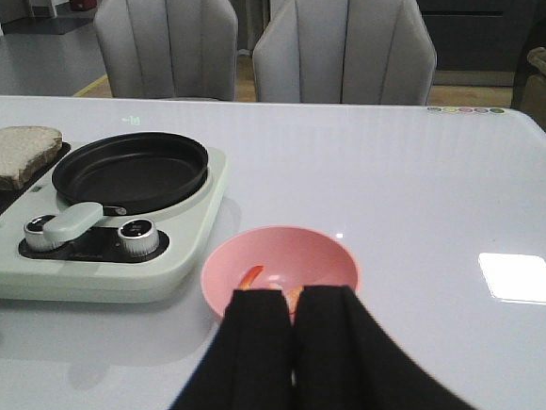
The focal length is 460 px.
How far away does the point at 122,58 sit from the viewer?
65.36 inches

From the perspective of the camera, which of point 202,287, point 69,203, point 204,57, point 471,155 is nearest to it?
point 202,287

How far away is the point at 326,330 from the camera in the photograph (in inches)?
3.79

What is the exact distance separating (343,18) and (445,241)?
939mm

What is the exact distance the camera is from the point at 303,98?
132.9 cm

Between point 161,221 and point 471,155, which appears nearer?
point 161,221

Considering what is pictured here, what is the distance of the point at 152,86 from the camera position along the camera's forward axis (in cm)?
177.3

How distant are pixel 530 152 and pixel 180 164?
1.701 feet

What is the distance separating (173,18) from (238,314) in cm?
178.2

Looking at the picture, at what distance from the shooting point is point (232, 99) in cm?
173.4

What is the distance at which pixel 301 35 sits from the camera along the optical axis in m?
1.270

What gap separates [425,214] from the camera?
55.9 centimetres

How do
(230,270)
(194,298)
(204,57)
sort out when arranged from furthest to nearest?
(204,57)
(194,298)
(230,270)

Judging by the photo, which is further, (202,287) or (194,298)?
(194,298)

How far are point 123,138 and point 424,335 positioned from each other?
16.03 inches

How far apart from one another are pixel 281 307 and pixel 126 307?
367mm

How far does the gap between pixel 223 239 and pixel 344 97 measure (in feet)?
3.018

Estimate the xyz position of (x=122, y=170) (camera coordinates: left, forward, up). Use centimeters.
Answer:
(17.6, 54.8, 4.1)

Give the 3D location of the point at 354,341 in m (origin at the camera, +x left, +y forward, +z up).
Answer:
(-0.016, 0.090, -0.026)

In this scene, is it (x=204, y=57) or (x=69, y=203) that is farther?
(x=204, y=57)

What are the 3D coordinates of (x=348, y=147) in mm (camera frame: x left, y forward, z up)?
(-118, 720, 90)

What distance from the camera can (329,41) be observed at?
1.281 m

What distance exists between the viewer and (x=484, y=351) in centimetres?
38.6
